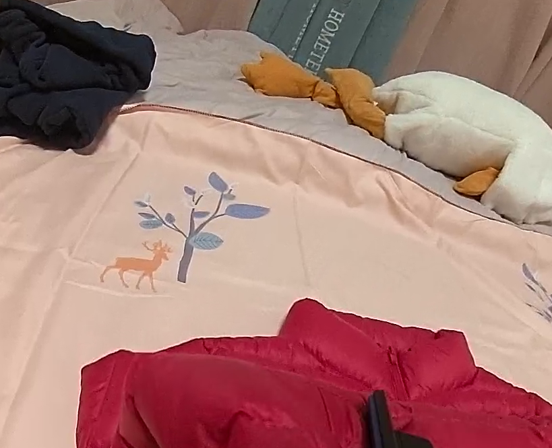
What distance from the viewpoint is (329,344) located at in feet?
1.049

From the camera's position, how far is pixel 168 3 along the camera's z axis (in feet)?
3.778

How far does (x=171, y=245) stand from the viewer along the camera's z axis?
42.3cm

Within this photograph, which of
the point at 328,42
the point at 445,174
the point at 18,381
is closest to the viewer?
the point at 18,381

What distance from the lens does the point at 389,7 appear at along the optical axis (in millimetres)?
1121

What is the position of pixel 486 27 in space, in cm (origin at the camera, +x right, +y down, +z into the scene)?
(64.3, -68.0, 113.1)

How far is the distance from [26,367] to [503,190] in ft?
2.520

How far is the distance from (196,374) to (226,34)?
1210 mm

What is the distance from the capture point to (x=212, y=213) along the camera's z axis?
50.0cm

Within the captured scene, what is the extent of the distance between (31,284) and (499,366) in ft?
1.632

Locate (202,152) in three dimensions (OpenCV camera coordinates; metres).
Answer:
(-0.107, -0.105, 0.591)

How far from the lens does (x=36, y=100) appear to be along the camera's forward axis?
1.557ft

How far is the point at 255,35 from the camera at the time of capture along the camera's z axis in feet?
3.899

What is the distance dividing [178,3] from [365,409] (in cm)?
133.7

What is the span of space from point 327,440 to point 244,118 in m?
0.580

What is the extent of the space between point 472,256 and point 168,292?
0.494 m

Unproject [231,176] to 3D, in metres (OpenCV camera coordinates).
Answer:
(-0.064, -0.069, 0.594)

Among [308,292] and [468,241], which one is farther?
[468,241]

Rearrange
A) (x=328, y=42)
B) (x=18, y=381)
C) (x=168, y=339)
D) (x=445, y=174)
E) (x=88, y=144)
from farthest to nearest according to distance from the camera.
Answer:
1. (x=328, y=42)
2. (x=445, y=174)
3. (x=88, y=144)
4. (x=168, y=339)
5. (x=18, y=381)

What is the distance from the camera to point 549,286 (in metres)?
0.664

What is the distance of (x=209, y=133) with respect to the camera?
0.591m

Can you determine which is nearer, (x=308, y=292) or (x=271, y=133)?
(x=308, y=292)

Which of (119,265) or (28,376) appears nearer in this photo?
(28,376)
